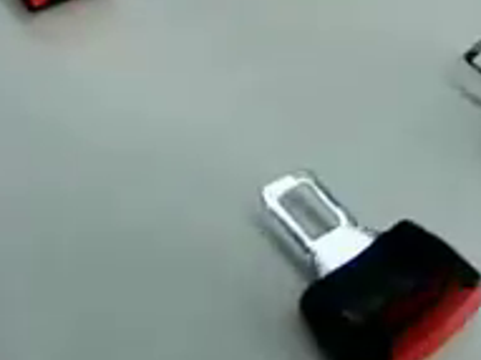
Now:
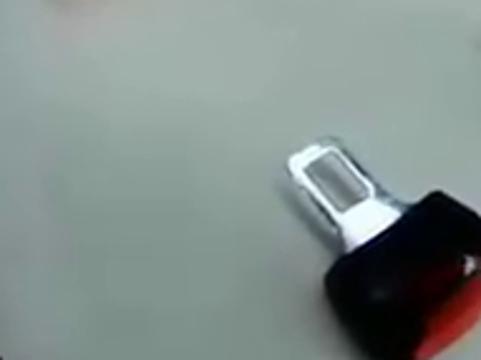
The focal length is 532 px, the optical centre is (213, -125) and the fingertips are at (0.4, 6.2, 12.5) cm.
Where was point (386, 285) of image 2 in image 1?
[358, 308]
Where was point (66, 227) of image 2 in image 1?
[48, 250]
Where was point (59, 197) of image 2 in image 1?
[41, 221]
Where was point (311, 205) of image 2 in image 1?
[284, 233]
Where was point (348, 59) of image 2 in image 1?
[320, 93]
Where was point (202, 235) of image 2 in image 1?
[180, 261]
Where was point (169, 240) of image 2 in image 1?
[148, 265]
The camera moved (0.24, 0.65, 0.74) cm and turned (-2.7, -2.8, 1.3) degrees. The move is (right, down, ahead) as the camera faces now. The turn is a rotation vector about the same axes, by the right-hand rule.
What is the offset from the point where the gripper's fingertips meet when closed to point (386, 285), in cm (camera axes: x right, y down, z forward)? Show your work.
Match in image 1: (358, 308)
Lens distortion: too large to triangulate
Estimated depth ≈ 10.9 cm
Right of the camera ≈ 4.8 cm
Down from the camera ≈ 11.4 cm
Offset = (right, down, depth) − fingertips = (4.8, 11.4, 10.9) − (0.4, 6.2, 12.5) = (4.4, 5.2, -1.6) cm
Between the fingers? no
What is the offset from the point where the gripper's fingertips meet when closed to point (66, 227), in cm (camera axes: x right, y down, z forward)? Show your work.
Match in image 1: (48, 250)
Lens distortion: too large to triangulate
Estimated depth ≈ 15.1 cm
Right of the camera ≈ -5.1 cm
Down from the camera ≈ 12.3 cm
Offset = (right, down, depth) − fingertips = (-5.1, 12.3, 15.1) − (0.4, 6.2, 12.5) = (-5.5, 6.1, 2.6) cm
Between the fingers? no
